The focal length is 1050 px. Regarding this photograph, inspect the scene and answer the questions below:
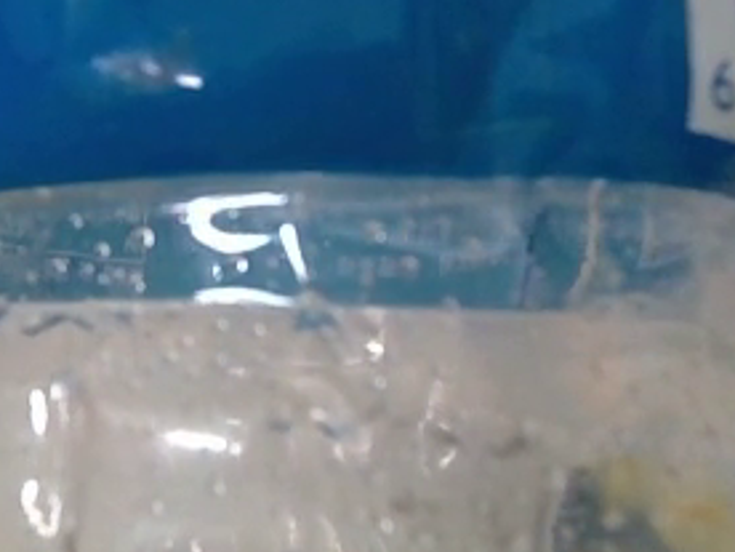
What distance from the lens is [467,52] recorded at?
6.5 centimetres

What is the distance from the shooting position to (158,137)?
0.210 ft

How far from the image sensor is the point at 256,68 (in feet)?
0.206

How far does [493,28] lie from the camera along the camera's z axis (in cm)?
6.6

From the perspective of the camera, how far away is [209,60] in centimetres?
6.3

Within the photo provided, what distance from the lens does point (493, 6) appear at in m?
0.066

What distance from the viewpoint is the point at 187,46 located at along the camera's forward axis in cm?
6.3

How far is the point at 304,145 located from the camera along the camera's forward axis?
0.064m

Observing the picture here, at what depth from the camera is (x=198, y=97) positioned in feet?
0.208
